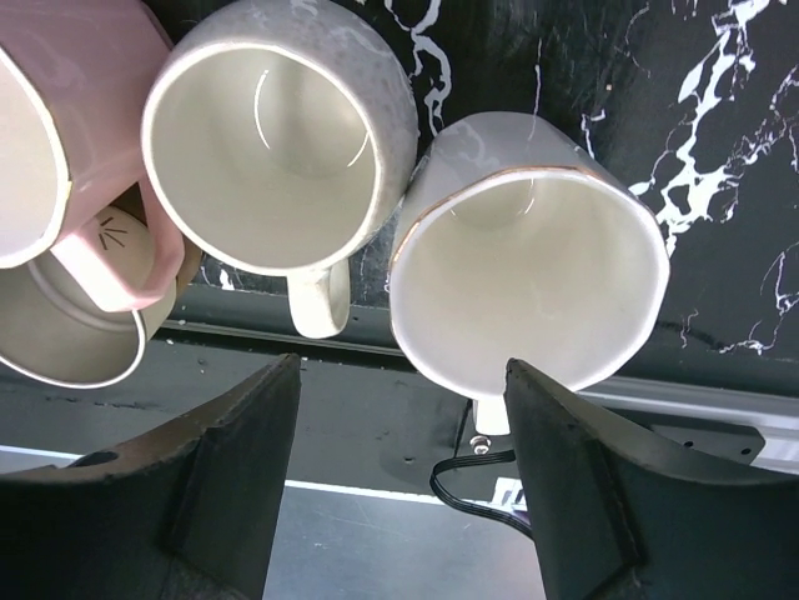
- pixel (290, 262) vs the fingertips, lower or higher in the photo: higher
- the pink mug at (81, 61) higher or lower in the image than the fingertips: higher
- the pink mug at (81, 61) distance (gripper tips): 5.1 inches
